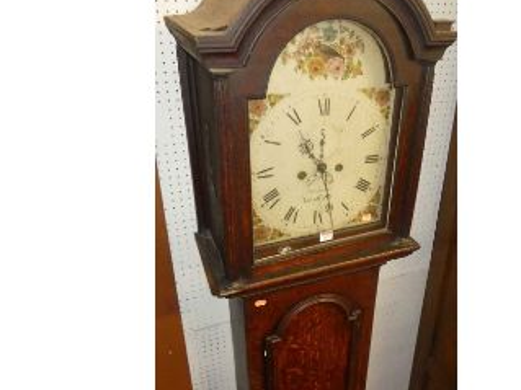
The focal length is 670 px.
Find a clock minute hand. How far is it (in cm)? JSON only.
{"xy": [325, 177], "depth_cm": 135.7}
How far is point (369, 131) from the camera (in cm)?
135.1
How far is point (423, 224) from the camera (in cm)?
194.8
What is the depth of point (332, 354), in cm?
162.4
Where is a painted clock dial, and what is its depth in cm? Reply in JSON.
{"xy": [322, 137], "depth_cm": 131.1}
